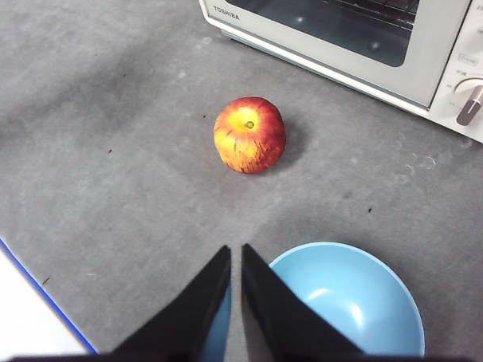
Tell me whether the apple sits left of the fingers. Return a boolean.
False
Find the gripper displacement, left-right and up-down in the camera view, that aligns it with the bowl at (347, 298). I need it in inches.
right: 3.7; down: 5.5
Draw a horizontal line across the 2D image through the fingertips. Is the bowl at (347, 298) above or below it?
Below
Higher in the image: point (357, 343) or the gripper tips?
The gripper tips
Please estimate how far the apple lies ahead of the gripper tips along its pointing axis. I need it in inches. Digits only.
8.7
